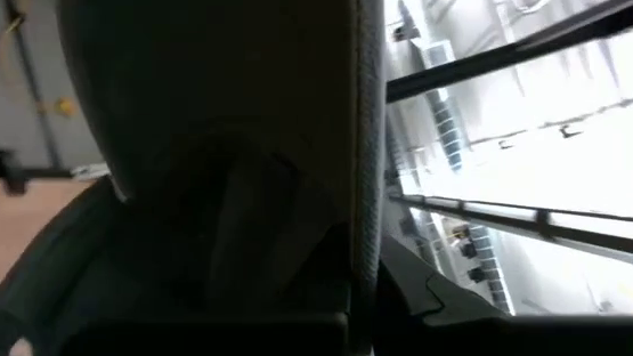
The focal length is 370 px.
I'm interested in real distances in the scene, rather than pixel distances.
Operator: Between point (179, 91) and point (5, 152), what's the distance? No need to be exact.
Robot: The straight-line distance between point (179, 91) and point (5, 152) is 0.49 metres.
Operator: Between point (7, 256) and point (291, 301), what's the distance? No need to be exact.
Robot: The straight-line distance between point (7, 256) and point (291, 301) is 0.52 metres.
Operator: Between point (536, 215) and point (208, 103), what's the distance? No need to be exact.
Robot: The straight-line distance between point (536, 215) and point (208, 103) is 2.37 metres.
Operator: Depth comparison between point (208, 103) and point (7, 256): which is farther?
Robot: Between point (208, 103) and point (7, 256), the object deeper in the scene is point (7, 256).
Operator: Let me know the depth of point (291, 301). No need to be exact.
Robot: As far as I can tell, point (291, 301) is 0.06 metres from the camera.
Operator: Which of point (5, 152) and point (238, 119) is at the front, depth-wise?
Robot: Between point (5, 152) and point (238, 119), the one that comes first in depth is point (238, 119).
